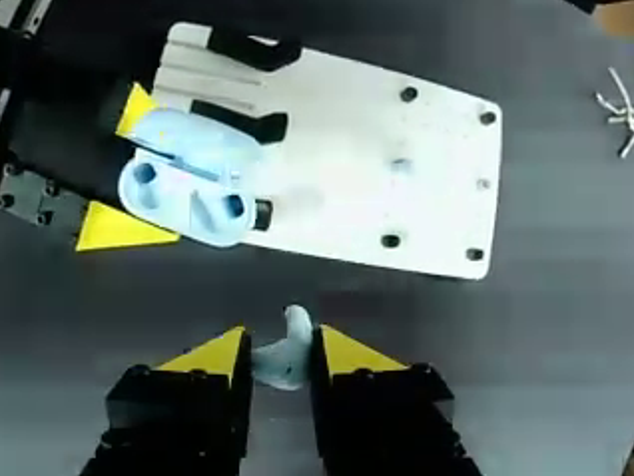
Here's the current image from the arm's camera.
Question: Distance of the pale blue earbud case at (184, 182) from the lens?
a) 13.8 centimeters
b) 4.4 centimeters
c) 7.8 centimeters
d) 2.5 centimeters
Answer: a

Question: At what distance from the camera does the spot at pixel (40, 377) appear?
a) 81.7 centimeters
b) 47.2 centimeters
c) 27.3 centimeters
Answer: c

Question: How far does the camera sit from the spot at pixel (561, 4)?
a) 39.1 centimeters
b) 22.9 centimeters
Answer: a

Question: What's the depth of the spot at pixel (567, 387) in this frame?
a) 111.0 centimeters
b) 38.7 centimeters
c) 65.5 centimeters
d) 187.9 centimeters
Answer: b

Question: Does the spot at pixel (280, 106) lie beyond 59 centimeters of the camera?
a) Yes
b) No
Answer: b

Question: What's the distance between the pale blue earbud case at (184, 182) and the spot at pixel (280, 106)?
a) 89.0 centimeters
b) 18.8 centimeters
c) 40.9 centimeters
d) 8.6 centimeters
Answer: b

